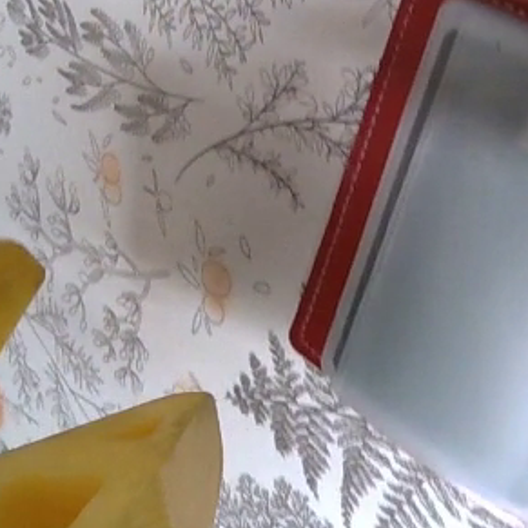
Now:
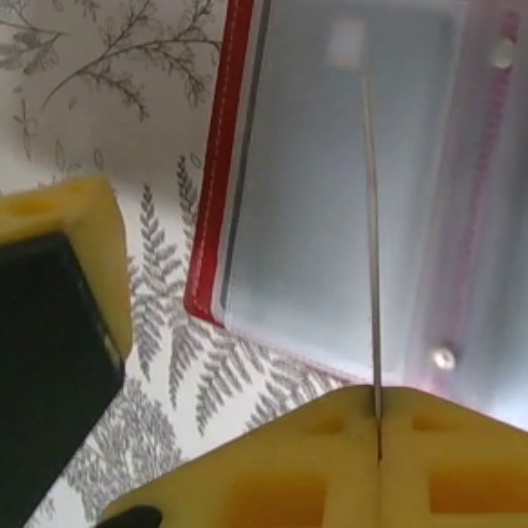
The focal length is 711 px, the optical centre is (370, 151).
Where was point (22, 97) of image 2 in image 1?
[152, 166]
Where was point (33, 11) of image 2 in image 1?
[158, 72]
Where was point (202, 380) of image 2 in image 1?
[382, 511]
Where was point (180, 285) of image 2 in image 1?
[351, 403]
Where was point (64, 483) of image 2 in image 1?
out of view
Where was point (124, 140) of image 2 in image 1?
[275, 230]
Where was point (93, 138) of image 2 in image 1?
[237, 223]
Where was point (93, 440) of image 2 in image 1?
out of view
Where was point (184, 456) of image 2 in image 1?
out of view
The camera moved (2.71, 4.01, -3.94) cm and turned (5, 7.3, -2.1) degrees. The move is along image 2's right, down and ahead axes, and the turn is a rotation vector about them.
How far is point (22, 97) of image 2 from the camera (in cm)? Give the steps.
Same point in image 1: (152, 166)
Lens distortion: small
Without the rotation = (152, 166) rotated by (-5, -7.3, 2.1) degrees = (45, 221)
Disparity in y = 221 - 97 = 124 px
Pixels from centre = 221 - 151 = 70 px
Depth = (focal length · move down - pixels from centre · move ahead) / disparity = (711 · 4.01 - 70 · (-3.94)) / 124 = (2851.11 - (-275.8)) / 124 = 3126.91 / 124 = 25.2 cm
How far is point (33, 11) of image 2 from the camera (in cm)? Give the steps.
Same point in image 1: (158, 72)
Lens distortion: small
Without the rotation = (158, 72) rotated by (-5, -7.3, 2.1) degrees = (59, 122)
Disparity in y = 122 - 11 = 111 px
Pixels from centre = 122 - 151 = -29 px
Depth = (focal length · move down - pixels from centre · move ahead) / disparity = (711 · 4.01 - (-29) · (-3.94)) / 111 = (2851.11 - 114.26) / 111 = 2736.85 / 111 = 24.7 cm
